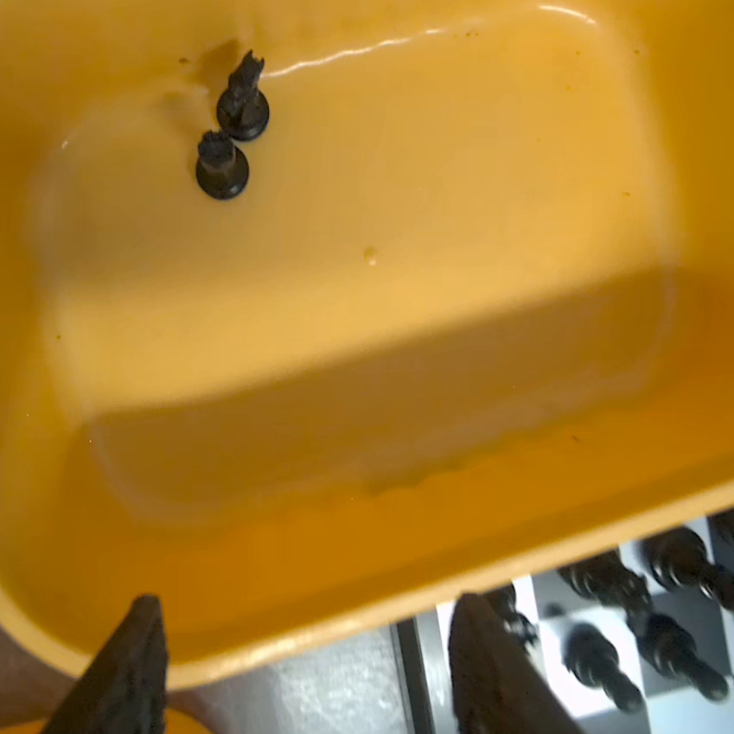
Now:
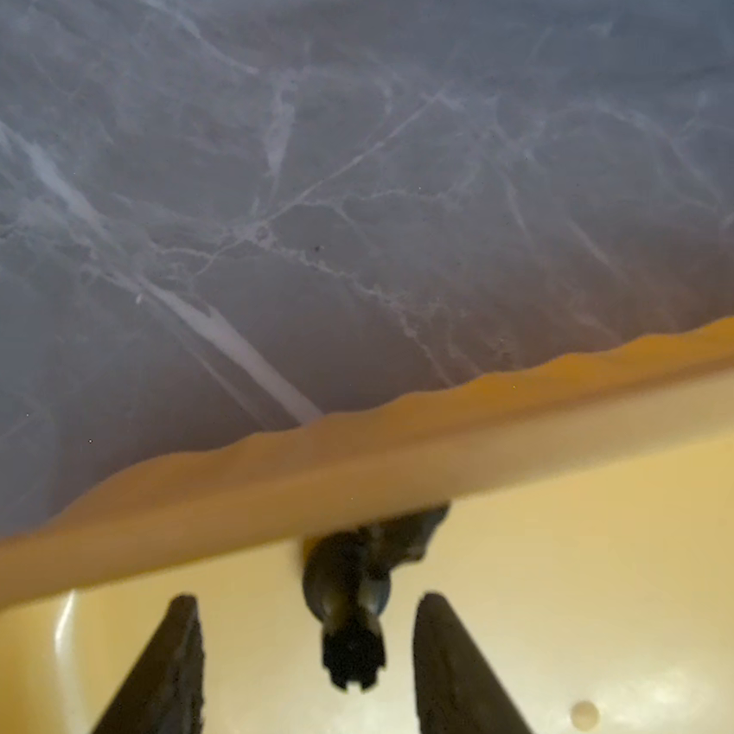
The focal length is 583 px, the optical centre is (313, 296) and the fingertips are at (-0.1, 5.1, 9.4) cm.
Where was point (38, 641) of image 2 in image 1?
[33, 219]
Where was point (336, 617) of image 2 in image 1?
[214, 138]
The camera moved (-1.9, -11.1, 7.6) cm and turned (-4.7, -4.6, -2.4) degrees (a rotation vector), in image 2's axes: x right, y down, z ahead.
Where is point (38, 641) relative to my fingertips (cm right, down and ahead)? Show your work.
Match in image 1: (33, 219)
Lens distortion: small
Corrected for the turn = (33, 219) rotated by (4.7, 4.6, 2.4) degrees = (89, 163)
Disparity in y = 163 - 641 = -478 px
Pixels from centre = 163 - 296 = -133 px
Depth = (focal length * move down - pixels from centre * move ahead) / disparity = (583 * (-11.1) - (-133) * 7.6) / (-478) = (-6471.3 - (-1010.8)) / (-478) = -5460.5 / (-478) = 11.4 cm
Right of the camera ≈ -5.4 cm
Down from the camera ≈ 6.3 cm
From the fingertips = (right, down, depth) - fingertips = (-5.4, 6.3, 11.4) - (-0.1, 5.1, 9.4) = (-5.3, 1.2, 2.0) cm
Is that point where the fingertips would close? no
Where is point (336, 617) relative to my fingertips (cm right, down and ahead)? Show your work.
Match in image 1: (214, 138)
Lens distortion: small
Corrected for the turn = (214, 138) rotated by (4.7, 4.6, 2.4) degrees = (267, 84)
Disparity in y = 84 - 617 = -533 px
Pixels from centre = 84 - 296 = -212 px
Depth = (focal length * move down - pixels from centre * move ahead) / disparity = (583 * (-11.1) - (-212) * 7.6) / (-533) = (-6471.3 - (-1611.2)) / (-533) = -4860.1 / (-533) = 9.1 cm
Right of the camera ≈ 0.4 cm
Down from the camera ≈ 4.7 cm
From the fingertips = (right, down, depth) - fingertips = (0.4, 4.7, 9.1) - (-0.1, 5.1, 9.4) = (0.5, -0.4, -0.3) cm
Is that point where the fingertips would close? yes
